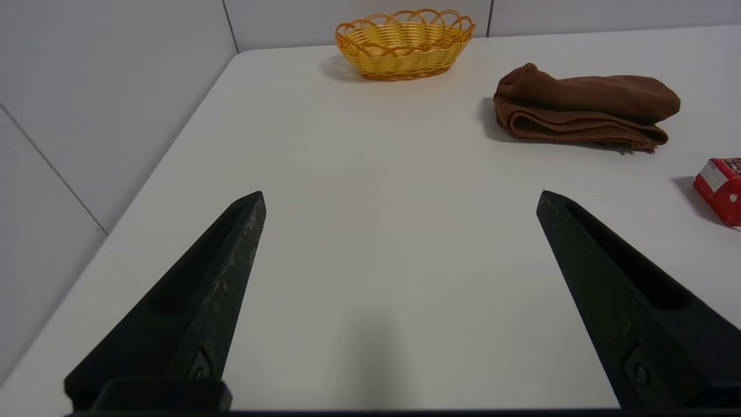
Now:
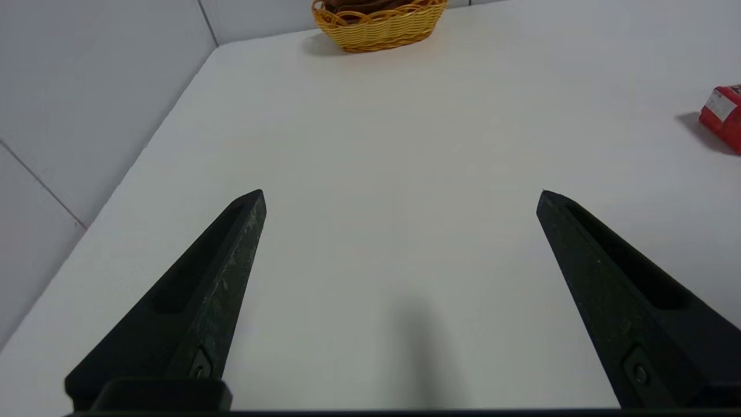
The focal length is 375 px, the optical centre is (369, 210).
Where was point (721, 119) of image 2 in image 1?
[713, 189]
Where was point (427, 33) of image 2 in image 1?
[447, 68]
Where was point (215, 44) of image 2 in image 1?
[236, 50]
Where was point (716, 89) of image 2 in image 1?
[711, 160]
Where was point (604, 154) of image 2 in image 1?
[604, 211]
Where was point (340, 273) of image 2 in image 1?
[352, 305]
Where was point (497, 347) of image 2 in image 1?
[494, 392]
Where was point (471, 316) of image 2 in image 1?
[472, 360]
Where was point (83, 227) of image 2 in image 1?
[105, 233]
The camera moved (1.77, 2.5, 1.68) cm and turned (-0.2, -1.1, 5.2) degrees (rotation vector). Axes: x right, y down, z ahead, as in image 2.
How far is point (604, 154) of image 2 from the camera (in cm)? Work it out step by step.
In image 1: (604, 211)
Lens distortion: small
With the camera's turn undone = (604, 211) rotated by (0.2, 1.1, -5.2) degrees = (613, 188)
Shift in y = 188 - 154 = 34 px
Pixels from centre = 188 - 210 = -22 px
Depth = (focal length * move down - pixels from centre * move ahead) / shift = (375 * 2.5 - (-22) * 1.68) / 34 = (937.5 - (-36.96)) / 34 = 974.46 / 34 = 28.7 cm
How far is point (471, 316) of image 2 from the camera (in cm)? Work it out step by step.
In image 1: (472, 360)
Lens distortion: small
With the camera's turn undone = (472, 360) rotated by (0.2, 1.1, -5.2) degrees = (493, 349)
Shift in y = 349 - 316 = 33 px
Pixels from centre = 349 - 210 = 139 px
Depth = (focal length * move down - pixels from centre * move ahead) / shift = (375 * 2.5 - 139 * 1.68) / 33 = (937.5 - 233.52) / 33 = 703.98 / 33 = 21.3 cm
